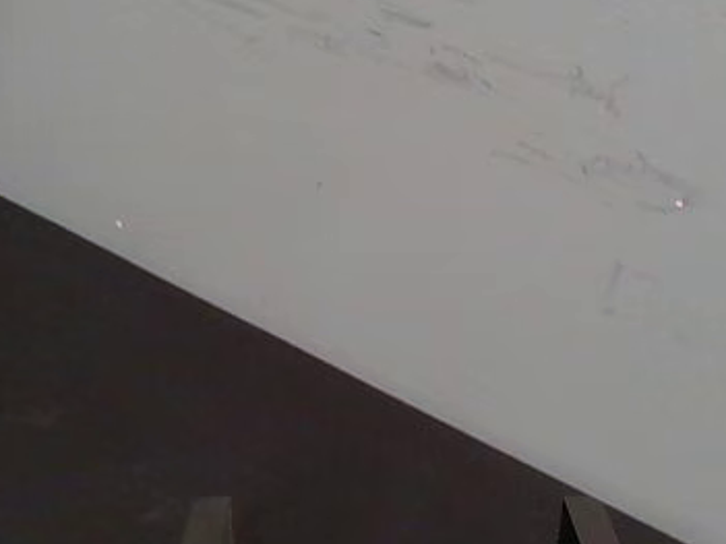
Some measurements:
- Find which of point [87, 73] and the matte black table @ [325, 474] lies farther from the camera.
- Out of point [87, 73] and the matte black table @ [325, 474], the one further from the camera is point [87, 73].
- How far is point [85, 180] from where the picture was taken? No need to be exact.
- Looking through the camera, point [85, 180] is about 0.47m away.
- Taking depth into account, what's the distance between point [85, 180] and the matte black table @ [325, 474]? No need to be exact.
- Measured in 3D, the distance from point [85, 180] to the matte black table @ [325, 474] is 0.22m.
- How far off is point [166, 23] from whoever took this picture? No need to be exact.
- The distance between the lens and point [166, 23] is 0.42m.
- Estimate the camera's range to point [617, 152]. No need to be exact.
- In camera coordinates, point [617, 152] has a depth of 0.37m.
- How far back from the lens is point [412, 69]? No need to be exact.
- Point [412, 69] sits 0.39m from the camera.
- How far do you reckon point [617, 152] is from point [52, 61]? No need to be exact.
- The segment joining point [617, 152] and point [52, 61] has a length of 0.30m.
